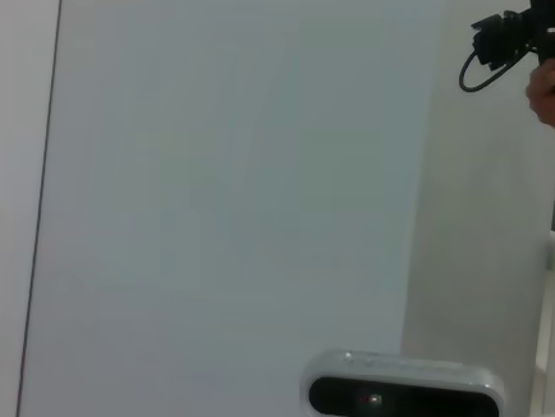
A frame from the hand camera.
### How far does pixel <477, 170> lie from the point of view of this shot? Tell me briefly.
Roughly 184.7 centimetres from the viewpoint.

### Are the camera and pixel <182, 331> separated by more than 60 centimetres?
Yes.

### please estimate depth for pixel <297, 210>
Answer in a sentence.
It's about 79.6 centimetres away.

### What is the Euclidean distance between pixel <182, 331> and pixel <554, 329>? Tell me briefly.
Around 119.1 centimetres.

